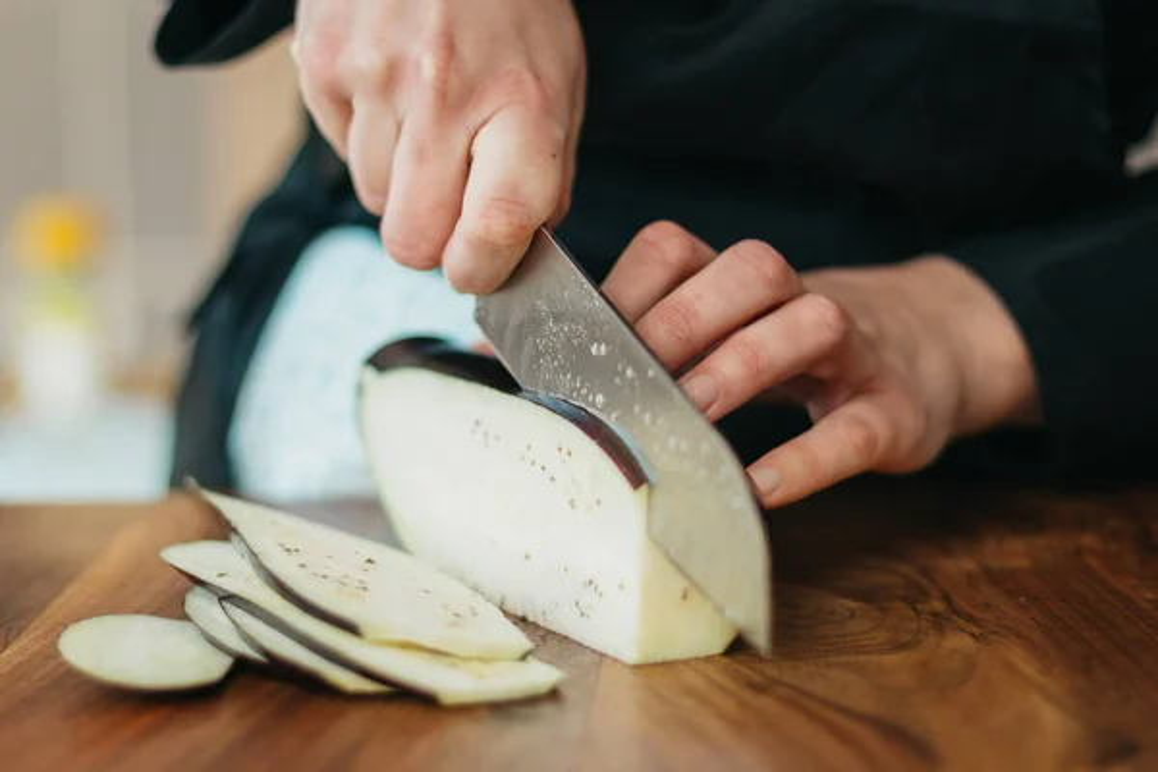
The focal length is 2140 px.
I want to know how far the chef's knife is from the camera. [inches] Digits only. 29.1
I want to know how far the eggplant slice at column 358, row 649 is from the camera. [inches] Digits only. 27.7
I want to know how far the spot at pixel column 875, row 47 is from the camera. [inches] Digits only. 38.5
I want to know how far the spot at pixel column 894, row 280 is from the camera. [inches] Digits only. 37.1
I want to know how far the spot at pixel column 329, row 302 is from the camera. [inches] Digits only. 41.9
